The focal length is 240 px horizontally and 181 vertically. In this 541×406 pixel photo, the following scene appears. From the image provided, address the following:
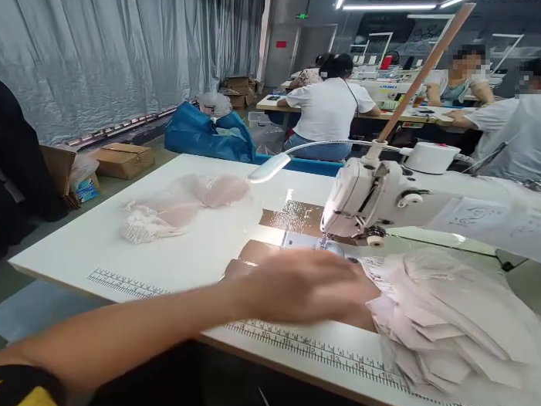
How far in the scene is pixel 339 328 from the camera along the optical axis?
0.330m

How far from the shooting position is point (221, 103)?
3.211 metres

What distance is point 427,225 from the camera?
1.057 feet

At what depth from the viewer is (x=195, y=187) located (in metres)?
0.524

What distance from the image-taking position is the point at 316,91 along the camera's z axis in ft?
4.223

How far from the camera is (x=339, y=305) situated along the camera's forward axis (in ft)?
0.867

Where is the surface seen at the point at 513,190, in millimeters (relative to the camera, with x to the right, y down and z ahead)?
(243, -21, 295)

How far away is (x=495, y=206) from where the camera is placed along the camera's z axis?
0.289m

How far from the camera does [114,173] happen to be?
1643 mm

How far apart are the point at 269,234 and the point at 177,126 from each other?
55.0cm

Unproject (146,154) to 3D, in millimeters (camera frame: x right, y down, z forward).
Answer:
(-1063, -548, 1898)

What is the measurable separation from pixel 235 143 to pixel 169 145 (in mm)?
210

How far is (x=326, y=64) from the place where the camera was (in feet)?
4.286

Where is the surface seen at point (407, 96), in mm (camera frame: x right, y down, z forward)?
(126, -132, 238)

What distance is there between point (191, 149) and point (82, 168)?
3.787 feet

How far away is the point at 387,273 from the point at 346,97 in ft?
4.083

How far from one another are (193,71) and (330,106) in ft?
9.049

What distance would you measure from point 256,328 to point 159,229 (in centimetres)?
23.2
